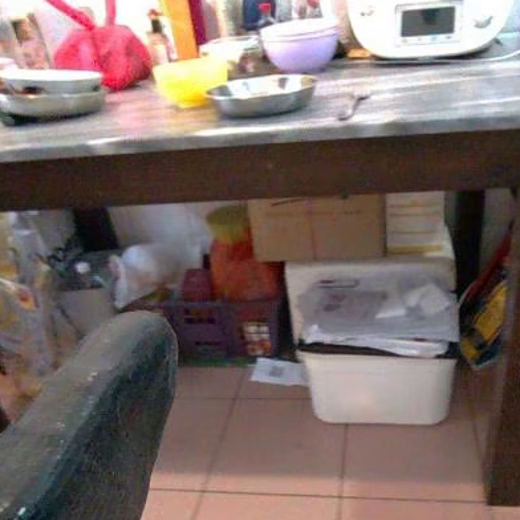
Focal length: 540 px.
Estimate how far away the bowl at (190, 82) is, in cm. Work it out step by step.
Real size ≈ 10.4 cm
Opposite edges: (158, 89), (227, 76)
Apparent size = √((227 − 158)² + (89 − 76)²) = 70 px
Depth = focal length × real size / apparent size = 540 × 10.4 / 70 = 80.2 cm
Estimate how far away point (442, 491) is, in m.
1.020
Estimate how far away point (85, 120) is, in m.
0.792
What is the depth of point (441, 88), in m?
0.742
